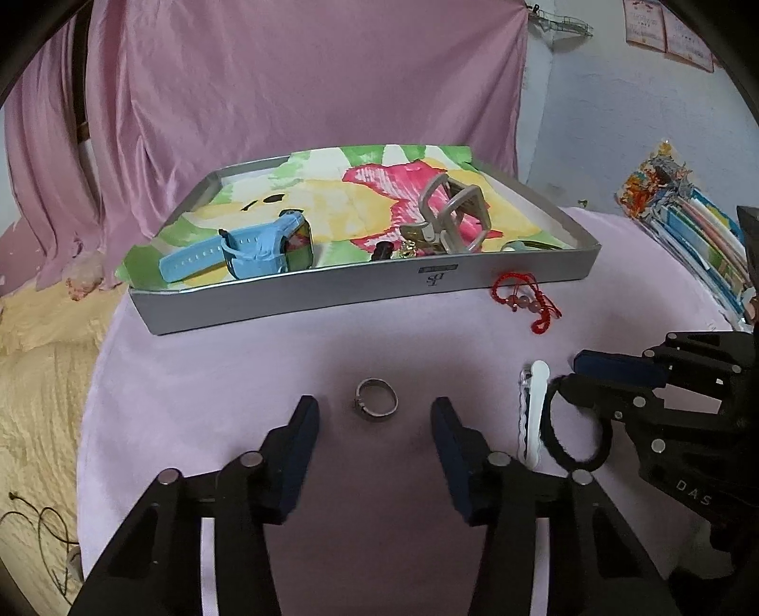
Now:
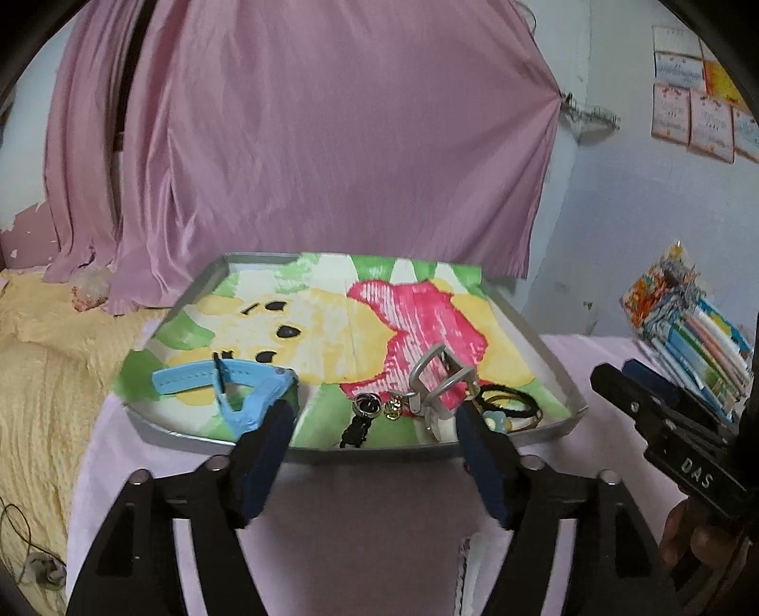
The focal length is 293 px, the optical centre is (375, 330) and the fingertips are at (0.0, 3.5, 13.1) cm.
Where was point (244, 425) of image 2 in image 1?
[259, 259]
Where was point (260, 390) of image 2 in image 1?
[270, 226]
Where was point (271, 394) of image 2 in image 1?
[284, 226]
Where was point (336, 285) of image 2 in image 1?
[330, 174]
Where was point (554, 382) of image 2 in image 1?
[563, 231]
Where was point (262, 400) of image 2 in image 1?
[275, 231]
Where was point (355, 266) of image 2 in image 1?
[345, 156]
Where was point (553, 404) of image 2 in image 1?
[565, 247]
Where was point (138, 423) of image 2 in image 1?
[146, 305]
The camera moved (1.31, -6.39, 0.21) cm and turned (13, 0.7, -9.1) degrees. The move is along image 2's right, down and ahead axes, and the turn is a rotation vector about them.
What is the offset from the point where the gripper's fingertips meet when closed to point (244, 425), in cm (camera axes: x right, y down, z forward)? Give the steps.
In image 1: (259, 259)
Lens distortion: too large to triangulate
Depth ≈ 13.9 cm
Right of the camera ≈ -7.0 cm
Down from the camera ≈ 5.1 cm
Offset = (right, down, depth) - fingertips = (-7.0, 5.1, 13.9) - (0.0, 3.5, 13.1) = (-7.0, 1.6, 0.8) cm
If I closed now, would that point be between the fingertips? no
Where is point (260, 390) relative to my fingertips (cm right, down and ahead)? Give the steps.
In image 1: (270, 226)
Lens distortion: too large to triangulate
Depth ≈ 14.9 cm
Right of the camera ≈ -6.3 cm
Down from the camera ≈ 3.3 cm
Offset = (right, down, depth) - fingertips = (-6.3, 3.3, 14.9) - (0.0, 3.5, 13.1) = (-6.3, -0.2, 1.8) cm
If I closed now, would that point be between the fingertips? no
